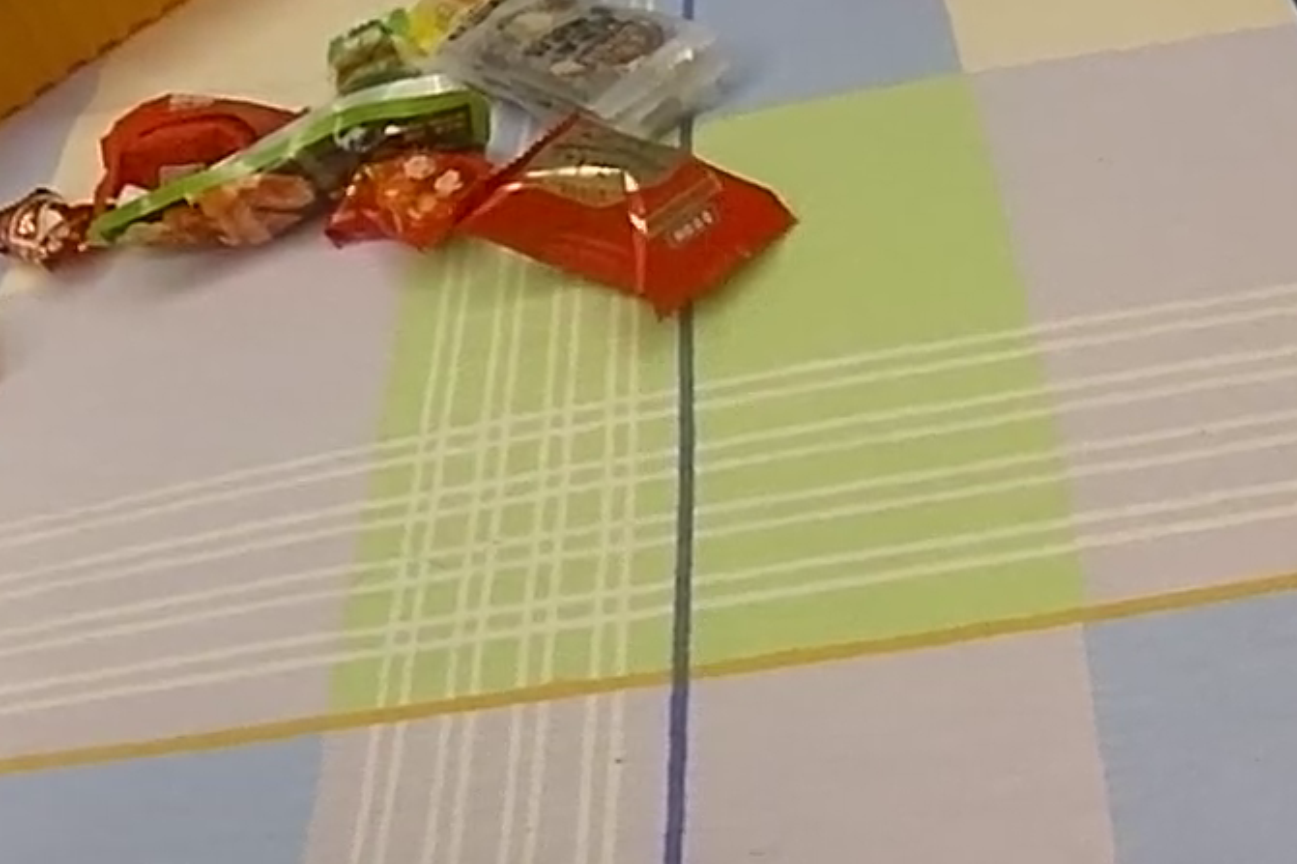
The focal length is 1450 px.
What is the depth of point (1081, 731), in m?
0.243
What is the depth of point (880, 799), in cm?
24.6
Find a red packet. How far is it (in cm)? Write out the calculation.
Position in the image: (598, 201)
Opposite edges: (511, 165), (744, 262)
Size in pixels = √((744 - 511)² + (262 - 165)²) = 252 px
Actual size ≈ 5.9 cm
Depth = focal length · actual size / size in pixels = 1450 · 5.9 / 252 = 33.9 cm
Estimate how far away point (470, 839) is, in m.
0.264
